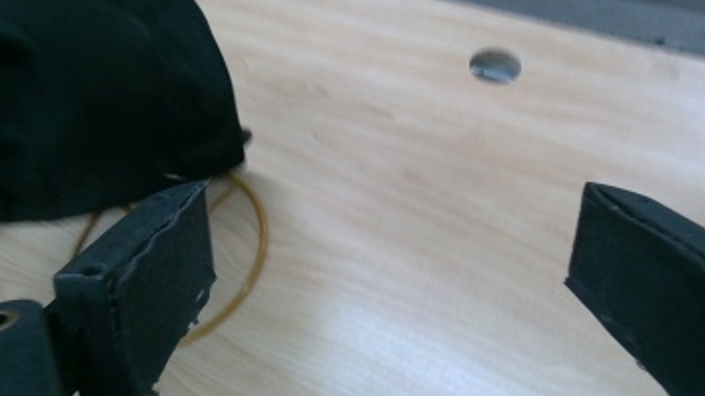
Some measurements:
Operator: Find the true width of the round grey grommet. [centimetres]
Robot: Approximately 5.0 cm.
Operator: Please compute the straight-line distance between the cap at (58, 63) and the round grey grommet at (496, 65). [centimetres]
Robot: It's about 39.6 cm.
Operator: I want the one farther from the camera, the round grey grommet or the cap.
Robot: The farther one is the round grey grommet.
